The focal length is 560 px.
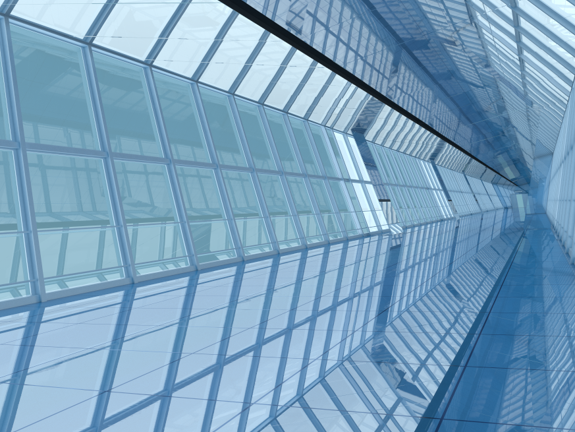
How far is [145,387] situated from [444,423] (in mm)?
1852

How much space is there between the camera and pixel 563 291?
6.73 meters

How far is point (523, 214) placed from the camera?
45034 millimetres

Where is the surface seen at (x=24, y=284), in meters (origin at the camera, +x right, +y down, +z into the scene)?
(-21.35, 5.19, 49.02)

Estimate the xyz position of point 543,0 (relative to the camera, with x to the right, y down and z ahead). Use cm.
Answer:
(445, -359, 903)

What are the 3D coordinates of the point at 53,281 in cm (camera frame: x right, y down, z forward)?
(-1855, 483, 4793)

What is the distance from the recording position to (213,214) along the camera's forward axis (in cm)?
3940

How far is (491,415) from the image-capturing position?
122 inches

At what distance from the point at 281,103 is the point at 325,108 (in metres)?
1.37

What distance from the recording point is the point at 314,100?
15.4 m

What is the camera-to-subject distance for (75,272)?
47.0 m

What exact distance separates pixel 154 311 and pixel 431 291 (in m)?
3.25

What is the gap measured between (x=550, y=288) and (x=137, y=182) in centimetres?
3995

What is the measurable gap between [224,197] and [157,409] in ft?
35.4

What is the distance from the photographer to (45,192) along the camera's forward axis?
48.5m

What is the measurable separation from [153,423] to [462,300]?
4.11 metres

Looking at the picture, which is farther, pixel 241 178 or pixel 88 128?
pixel 88 128

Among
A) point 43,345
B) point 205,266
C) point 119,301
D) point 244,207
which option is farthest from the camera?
point 244,207

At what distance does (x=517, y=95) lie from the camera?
17187 millimetres

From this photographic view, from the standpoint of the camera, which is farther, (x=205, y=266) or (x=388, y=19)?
(x=205, y=266)

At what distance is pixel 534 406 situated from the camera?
10.4ft

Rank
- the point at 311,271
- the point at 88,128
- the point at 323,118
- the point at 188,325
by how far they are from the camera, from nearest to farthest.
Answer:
the point at 188,325 → the point at 311,271 → the point at 323,118 → the point at 88,128

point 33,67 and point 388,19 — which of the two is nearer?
point 388,19
